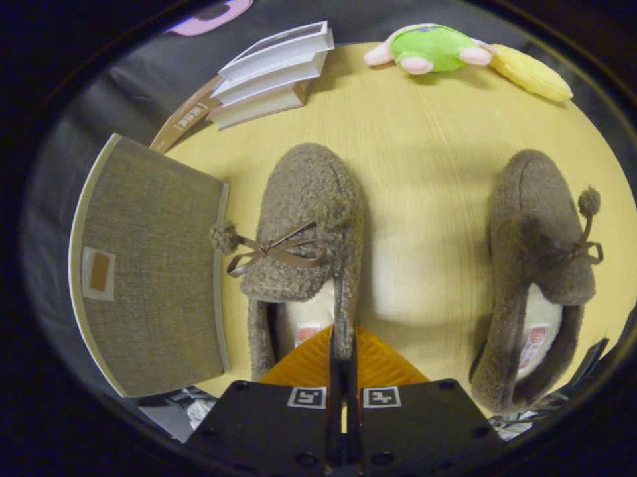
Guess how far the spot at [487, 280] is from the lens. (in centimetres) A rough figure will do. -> Around 14 cm.
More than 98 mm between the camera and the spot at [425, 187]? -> yes
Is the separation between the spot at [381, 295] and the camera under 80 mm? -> no
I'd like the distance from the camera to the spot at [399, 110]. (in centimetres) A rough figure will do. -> It's roughly 21 cm from the lens.
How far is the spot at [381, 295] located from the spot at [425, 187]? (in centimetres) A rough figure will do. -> I'd say 12 cm.
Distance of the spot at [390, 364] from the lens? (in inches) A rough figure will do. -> Around 3 in.
